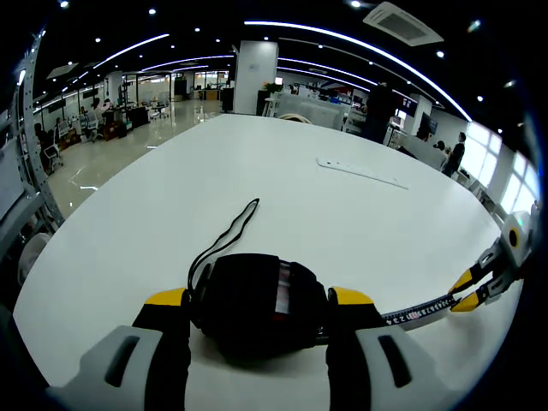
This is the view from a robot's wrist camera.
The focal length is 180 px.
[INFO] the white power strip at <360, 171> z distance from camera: 0.437 m
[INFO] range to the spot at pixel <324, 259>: 0.199 m
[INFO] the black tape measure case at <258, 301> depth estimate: 0.071 m
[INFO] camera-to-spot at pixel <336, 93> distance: 4.629 m
